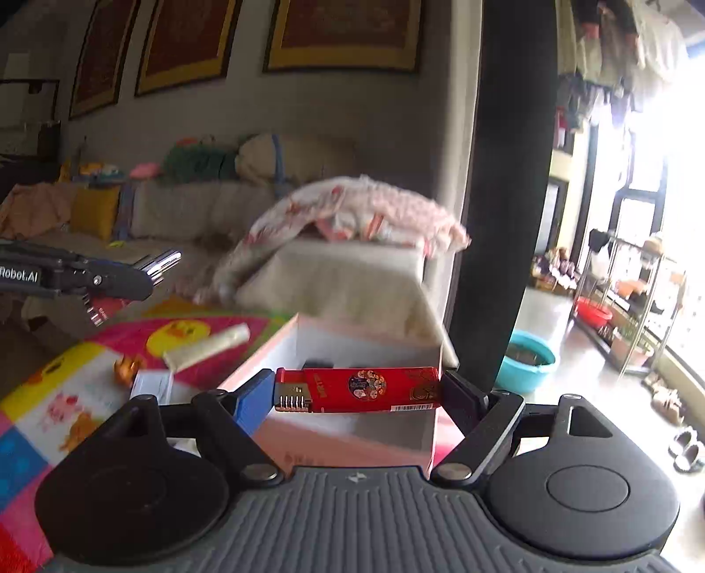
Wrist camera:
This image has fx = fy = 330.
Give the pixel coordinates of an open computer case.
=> not in this picture
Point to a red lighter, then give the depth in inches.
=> x=359, y=390, 5 in
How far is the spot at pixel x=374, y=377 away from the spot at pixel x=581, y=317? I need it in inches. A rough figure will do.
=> approx. 105 in
